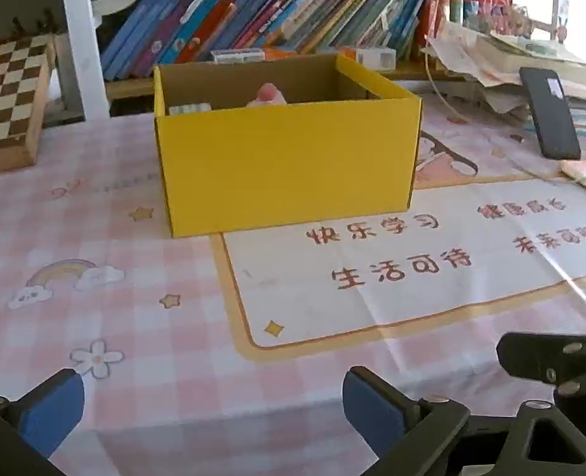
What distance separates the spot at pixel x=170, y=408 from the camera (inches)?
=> 10.4
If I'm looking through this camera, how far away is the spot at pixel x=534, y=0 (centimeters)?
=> 85.2
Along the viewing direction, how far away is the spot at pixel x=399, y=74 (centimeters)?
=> 82.2
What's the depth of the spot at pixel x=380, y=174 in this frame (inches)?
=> 17.1
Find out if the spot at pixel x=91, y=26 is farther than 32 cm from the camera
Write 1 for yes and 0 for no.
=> 1
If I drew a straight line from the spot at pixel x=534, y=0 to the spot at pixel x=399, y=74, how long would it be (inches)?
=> 16.7
